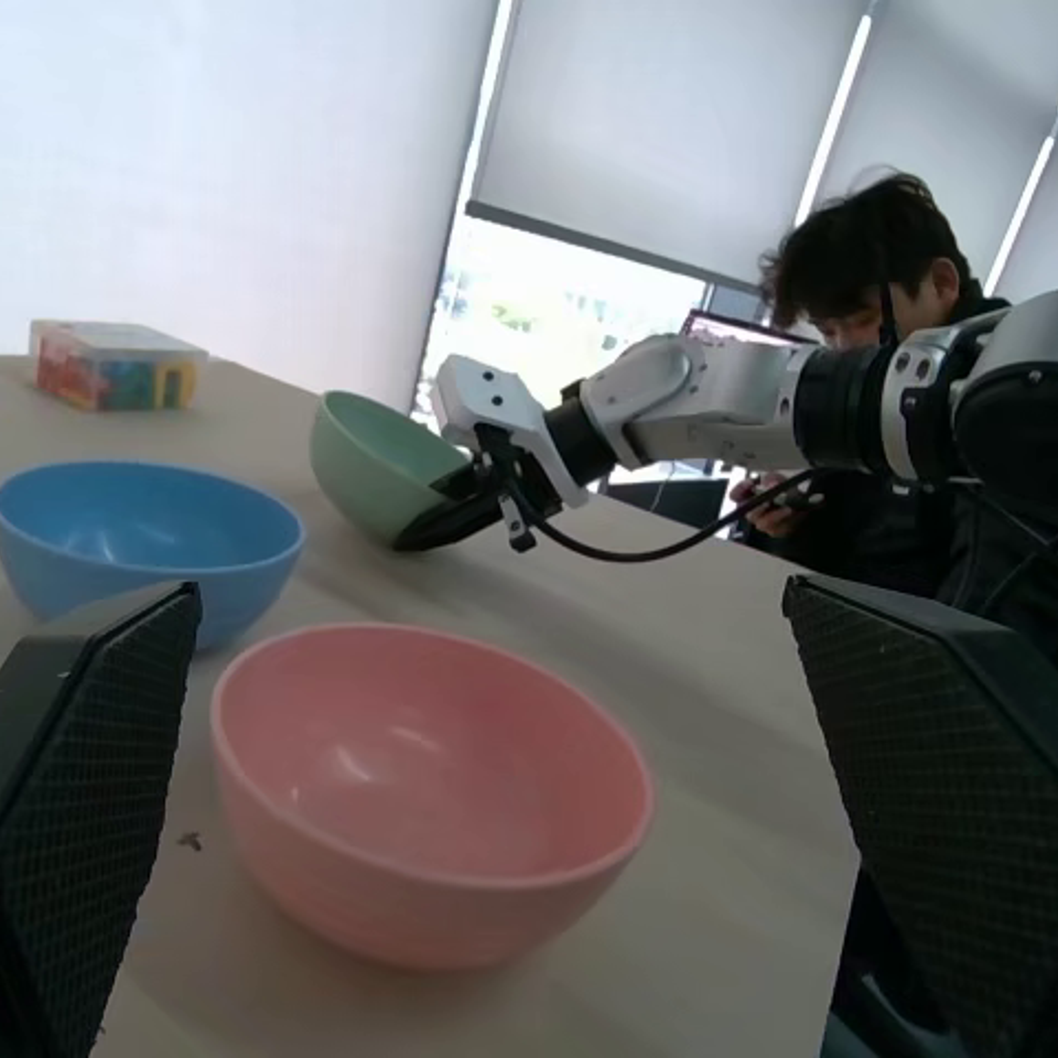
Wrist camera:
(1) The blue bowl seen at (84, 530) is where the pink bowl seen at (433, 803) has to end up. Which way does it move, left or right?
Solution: left
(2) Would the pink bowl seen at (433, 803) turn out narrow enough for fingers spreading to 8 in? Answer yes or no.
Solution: yes
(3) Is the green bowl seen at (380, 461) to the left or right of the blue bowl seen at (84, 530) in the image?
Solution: right
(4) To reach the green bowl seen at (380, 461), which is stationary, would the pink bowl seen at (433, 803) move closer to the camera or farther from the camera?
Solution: farther
